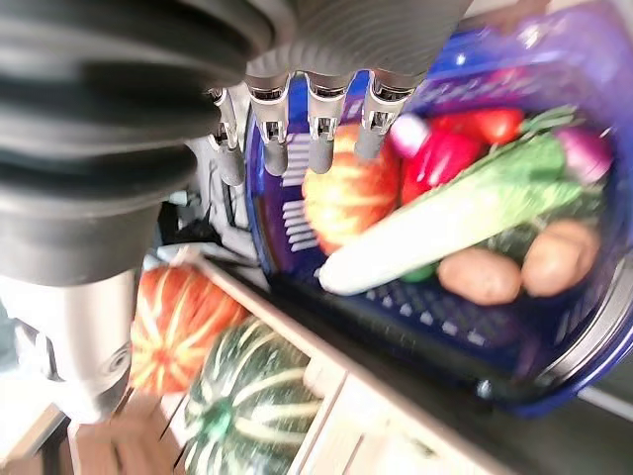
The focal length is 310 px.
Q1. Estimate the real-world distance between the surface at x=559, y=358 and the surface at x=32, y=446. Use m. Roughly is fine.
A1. Approximately 0.79 meters.

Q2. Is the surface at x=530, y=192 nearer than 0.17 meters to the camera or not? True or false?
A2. false

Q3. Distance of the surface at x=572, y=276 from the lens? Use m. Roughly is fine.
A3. I'd say 0.33 meters.

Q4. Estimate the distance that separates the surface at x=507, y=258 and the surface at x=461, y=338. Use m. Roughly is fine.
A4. Just about 0.11 meters.

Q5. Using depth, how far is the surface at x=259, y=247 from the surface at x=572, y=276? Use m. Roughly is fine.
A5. Straight line: 0.41 meters.

